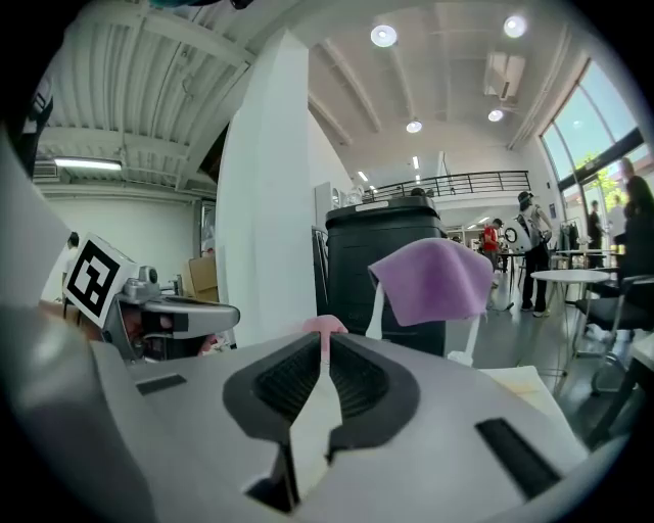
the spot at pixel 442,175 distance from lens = 4.399 m.
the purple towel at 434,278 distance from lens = 0.212 m.
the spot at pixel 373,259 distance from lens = 0.619 m.
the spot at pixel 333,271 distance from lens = 0.723 m.
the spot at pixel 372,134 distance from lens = 4.704 m.
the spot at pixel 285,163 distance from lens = 0.461 m.
